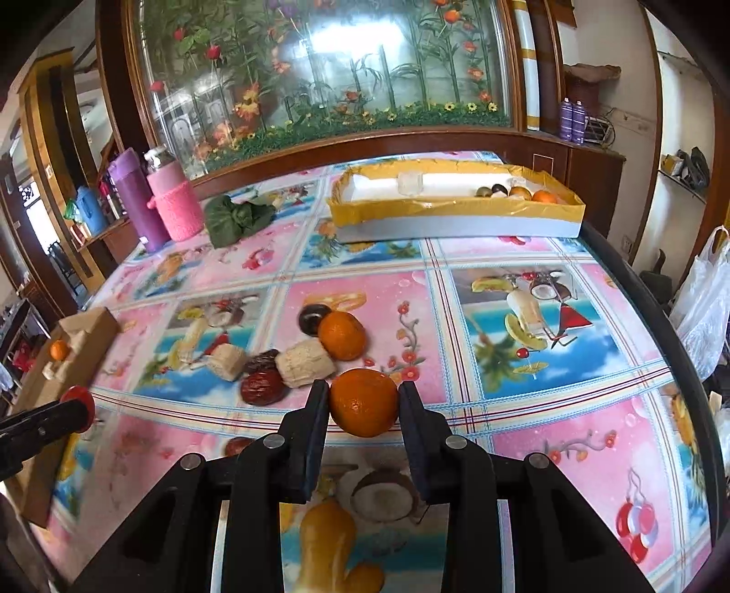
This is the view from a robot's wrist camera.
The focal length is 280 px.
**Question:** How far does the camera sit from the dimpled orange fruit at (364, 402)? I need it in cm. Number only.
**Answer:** 11.0

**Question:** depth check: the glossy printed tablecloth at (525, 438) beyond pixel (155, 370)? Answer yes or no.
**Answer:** No.

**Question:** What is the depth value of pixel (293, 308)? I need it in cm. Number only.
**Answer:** 23.5

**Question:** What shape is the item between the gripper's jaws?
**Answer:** It is round, like a ball.

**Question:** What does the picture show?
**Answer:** A black gripper holds an orange fruit over a table with a colorful printed tablecloth, with other food items, boxes and bottles around it.

